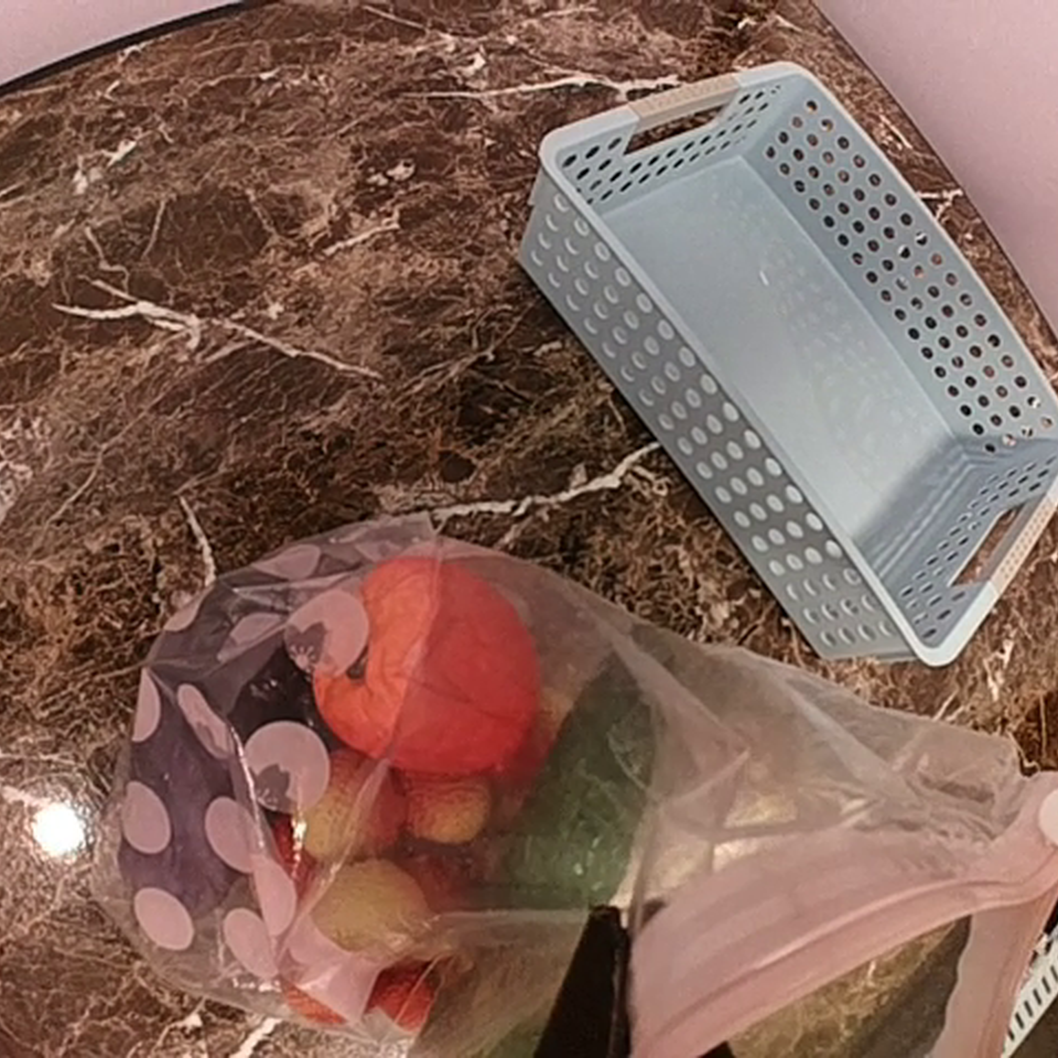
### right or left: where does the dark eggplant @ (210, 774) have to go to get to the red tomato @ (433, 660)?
Right

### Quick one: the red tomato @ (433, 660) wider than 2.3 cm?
Yes

